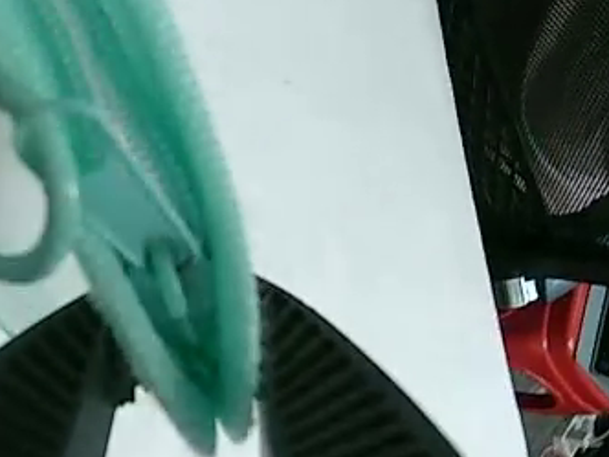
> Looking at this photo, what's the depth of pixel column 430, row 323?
The depth is 542 millimetres.
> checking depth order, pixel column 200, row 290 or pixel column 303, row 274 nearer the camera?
Looks like pixel column 200, row 290.
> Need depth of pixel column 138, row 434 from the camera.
Approximately 366 millimetres.
